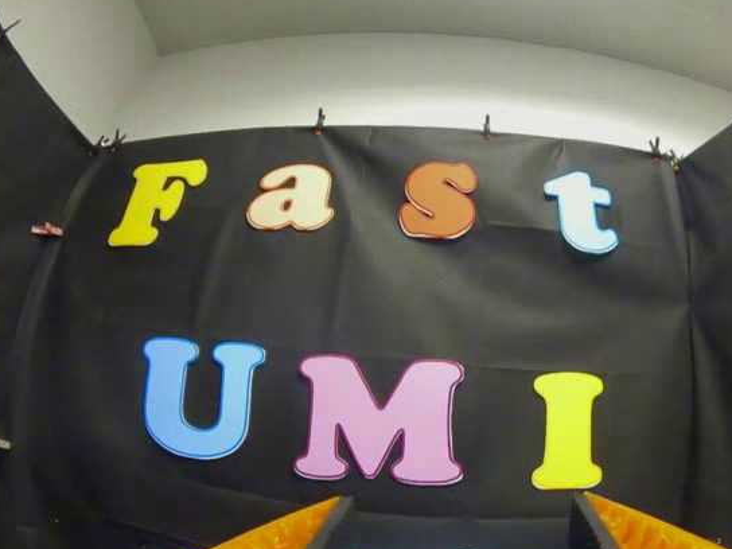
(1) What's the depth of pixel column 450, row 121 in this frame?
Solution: 1.379 m.
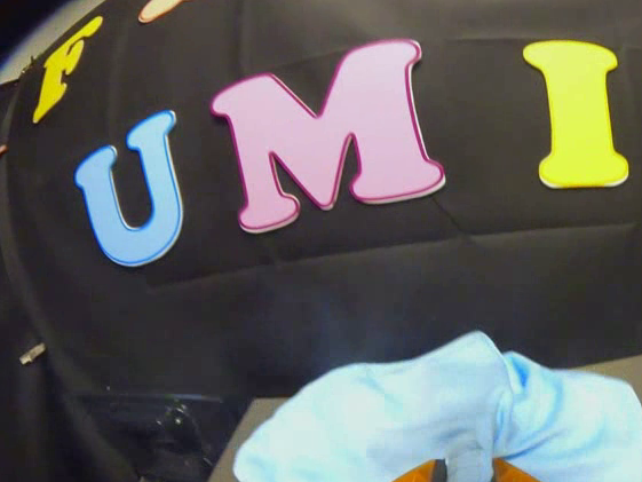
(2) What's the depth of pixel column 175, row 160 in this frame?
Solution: 0.678 m.
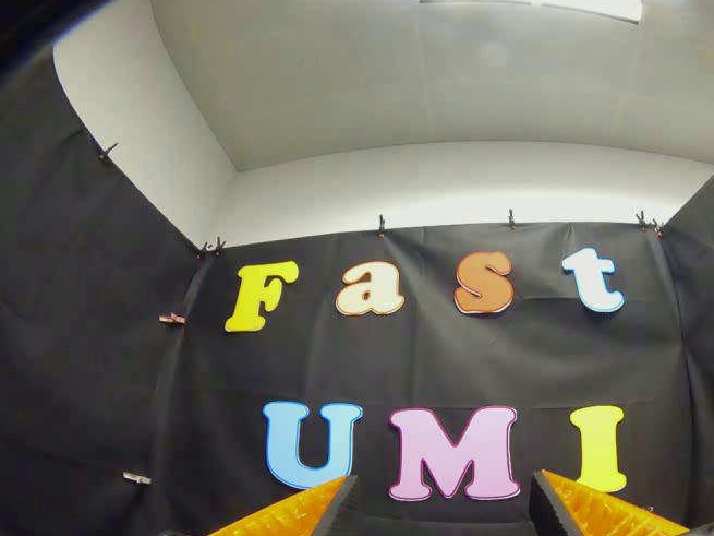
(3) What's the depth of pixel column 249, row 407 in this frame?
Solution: 1.062 m.
